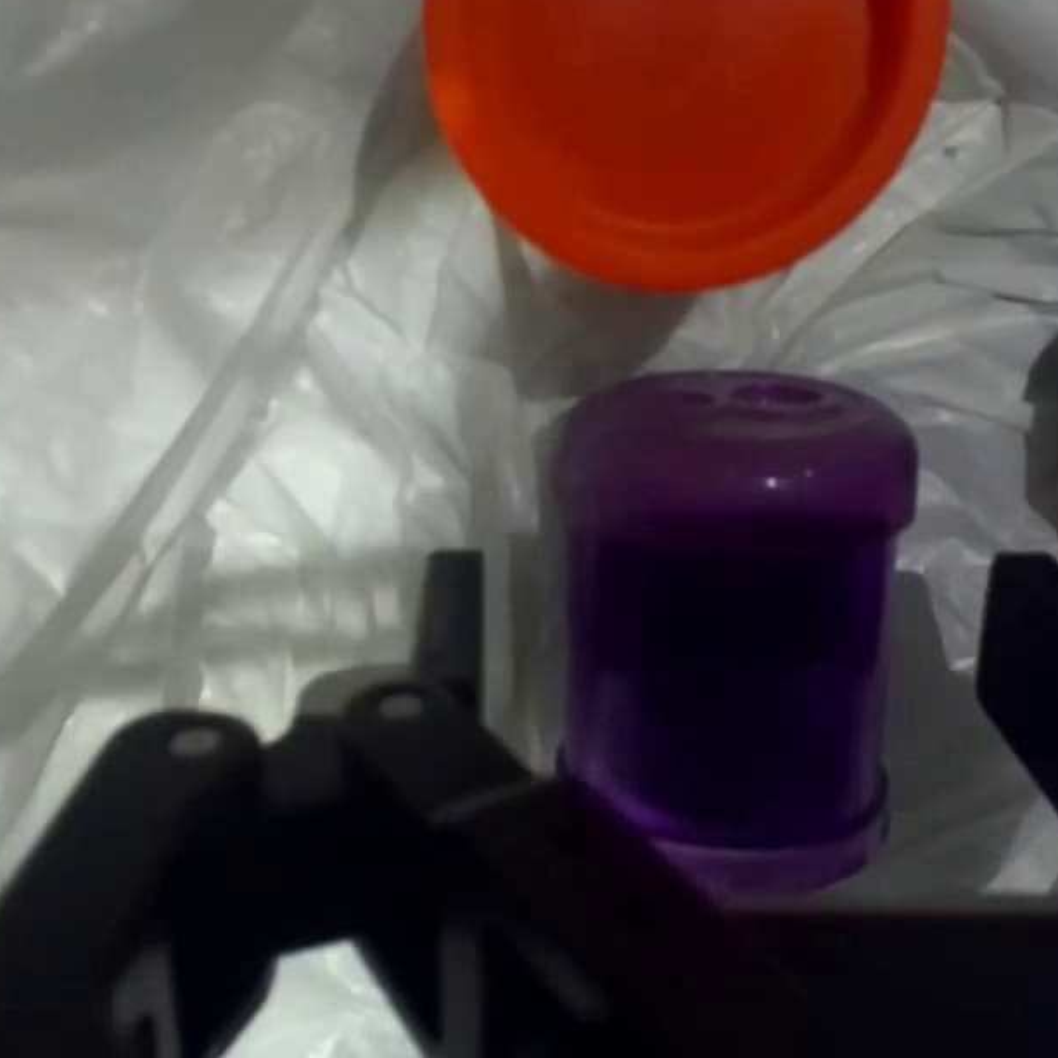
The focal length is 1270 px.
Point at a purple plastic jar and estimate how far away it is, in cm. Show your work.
Pixel: (735, 643)
Opposite edges: (561, 617), (885, 651)
Apparent size = sqrt((885 - 561)**2 + (651 - 617)**2) = 326 px
Actual size ~ 3.8 cm
Distance from the camera = focal length * actual size / apparent size = 1270 * 3.8 / 326 = 14.8 cm
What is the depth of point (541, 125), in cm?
12.2
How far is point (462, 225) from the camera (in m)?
0.170
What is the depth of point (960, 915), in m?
0.095
